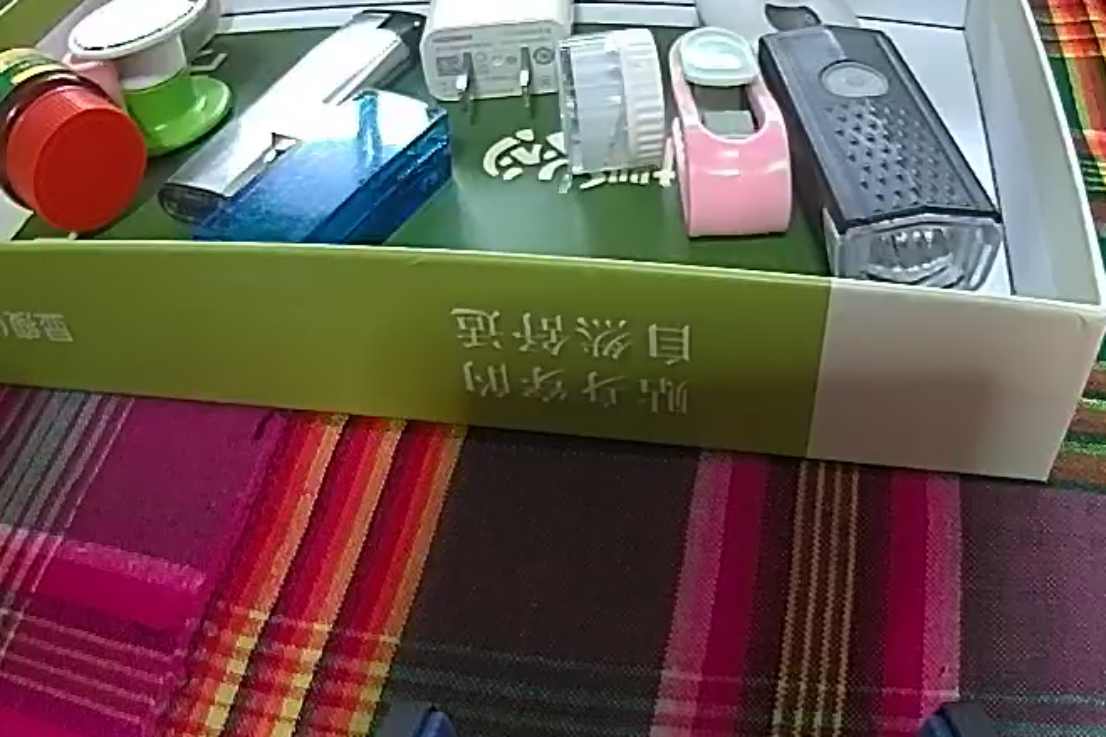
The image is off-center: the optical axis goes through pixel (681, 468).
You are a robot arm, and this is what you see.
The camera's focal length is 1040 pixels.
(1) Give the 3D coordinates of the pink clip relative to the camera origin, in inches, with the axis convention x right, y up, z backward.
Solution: [0.3, 2.1, -6.6]
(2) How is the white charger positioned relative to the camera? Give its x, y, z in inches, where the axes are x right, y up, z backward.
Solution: [-1.5, 3.8, -8.0]
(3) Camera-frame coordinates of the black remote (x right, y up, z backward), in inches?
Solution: [1.3, 1.9, -6.3]
